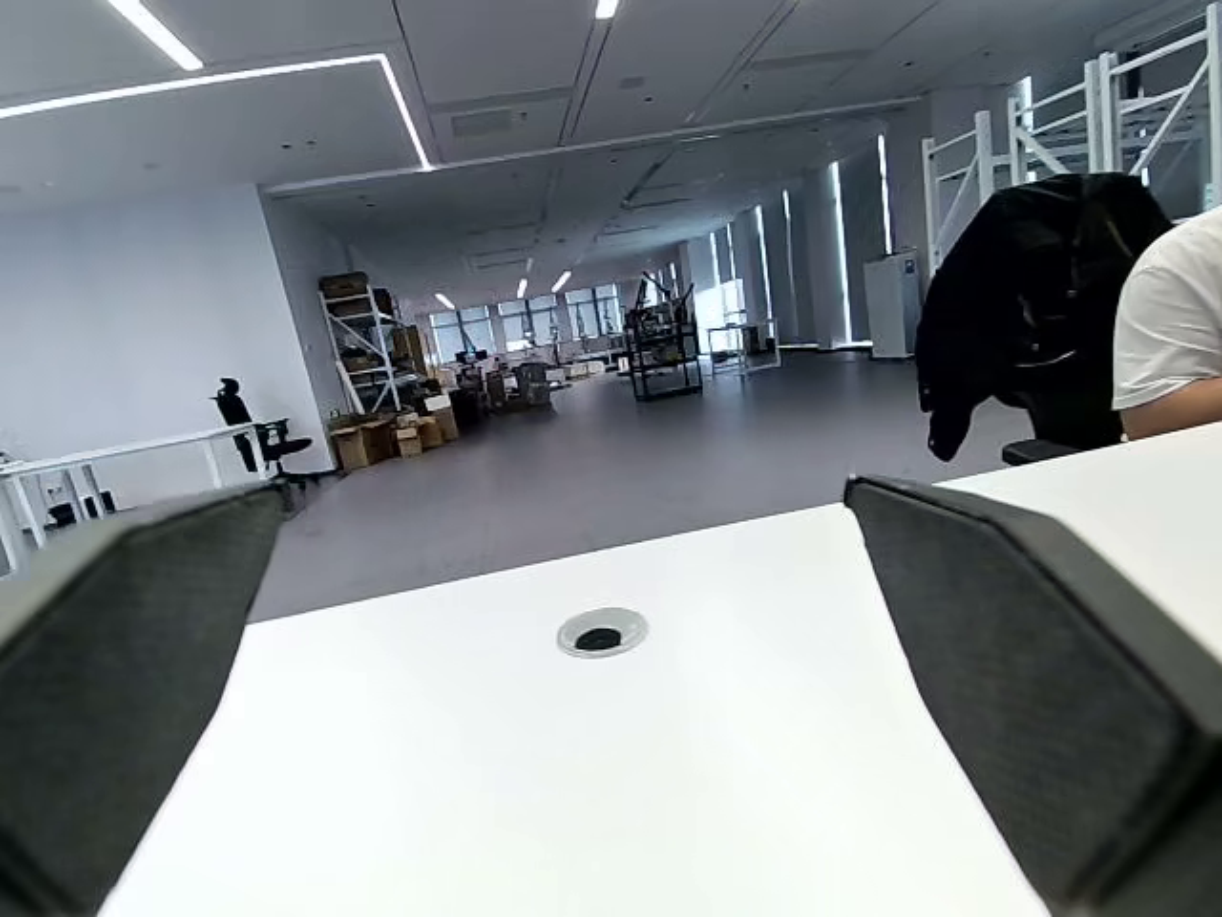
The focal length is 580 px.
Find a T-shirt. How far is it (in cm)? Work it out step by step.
Pixel: (1169, 319)
Edge pixels: (1167, 234), (1167, 394)
Size in the image = 394 - 234 = 160 px
Real size ≈ 26.4 cm
Distance from the camera = focal length * real size / size in the image = 580 * 26.4 / 160 = 95.7 cm
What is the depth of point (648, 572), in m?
0.502
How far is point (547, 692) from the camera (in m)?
0.346
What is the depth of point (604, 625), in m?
0.416
